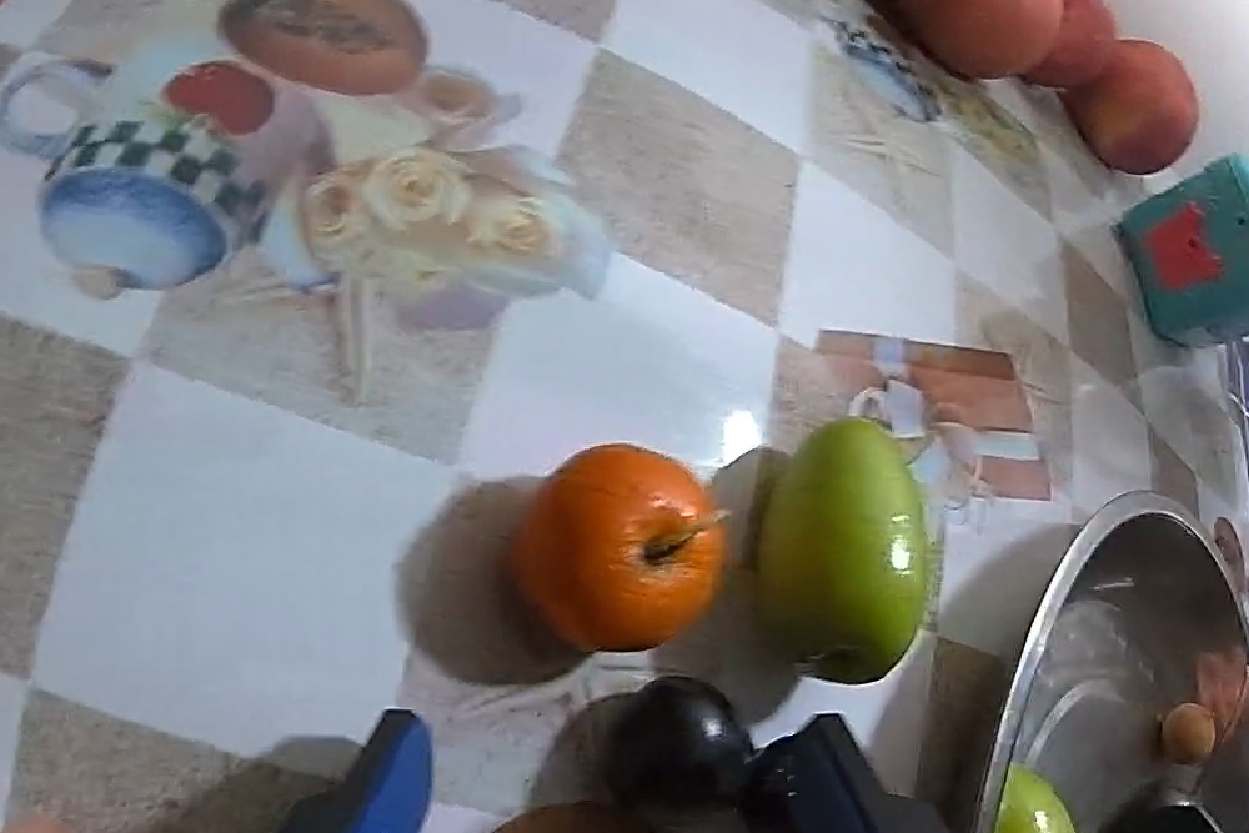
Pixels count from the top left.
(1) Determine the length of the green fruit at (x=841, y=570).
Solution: 0.055 m
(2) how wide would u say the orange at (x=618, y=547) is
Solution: 0.036 m
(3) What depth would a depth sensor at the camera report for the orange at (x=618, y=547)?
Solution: 0.125 m
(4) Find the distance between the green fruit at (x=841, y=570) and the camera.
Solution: 0.142 m
